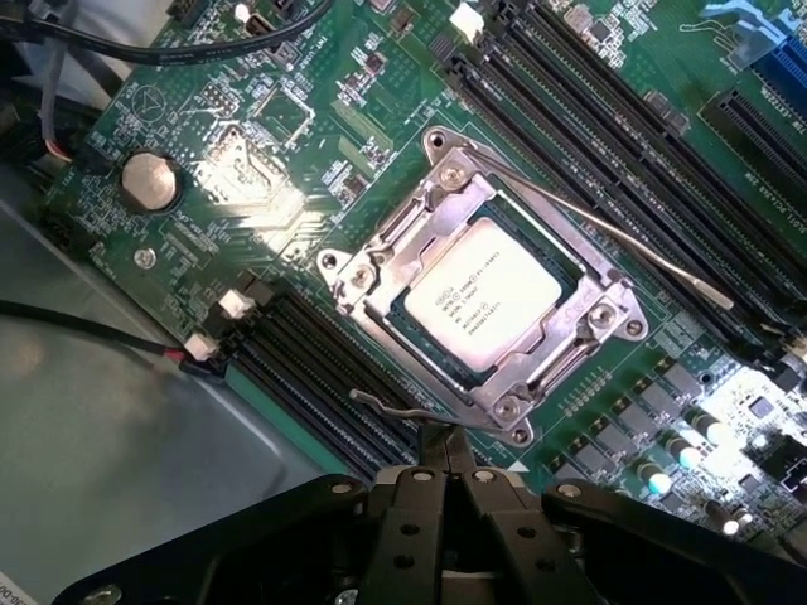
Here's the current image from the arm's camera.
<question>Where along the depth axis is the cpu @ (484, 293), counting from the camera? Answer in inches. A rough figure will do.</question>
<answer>approx. 7 inches</answer>
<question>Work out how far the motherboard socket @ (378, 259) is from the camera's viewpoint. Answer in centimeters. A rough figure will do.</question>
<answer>approx. 17 centimeters</answer>
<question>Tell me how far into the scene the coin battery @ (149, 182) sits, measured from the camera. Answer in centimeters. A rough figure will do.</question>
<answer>approx. 17 centimeters</answer>
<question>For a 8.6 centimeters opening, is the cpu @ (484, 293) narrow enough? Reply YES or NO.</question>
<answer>YES</answer>
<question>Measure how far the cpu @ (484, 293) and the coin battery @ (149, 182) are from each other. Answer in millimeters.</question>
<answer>approx. 123 millimeters</answer>
